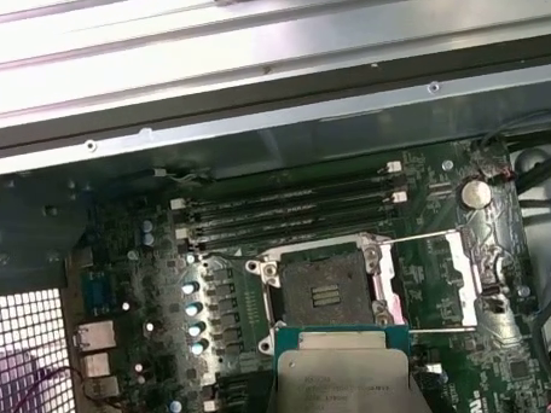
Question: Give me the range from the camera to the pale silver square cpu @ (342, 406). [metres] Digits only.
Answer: 0.152

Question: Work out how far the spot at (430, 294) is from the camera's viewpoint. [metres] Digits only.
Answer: 0.321

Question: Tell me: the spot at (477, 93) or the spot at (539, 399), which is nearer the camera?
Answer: spot at (477, 93)

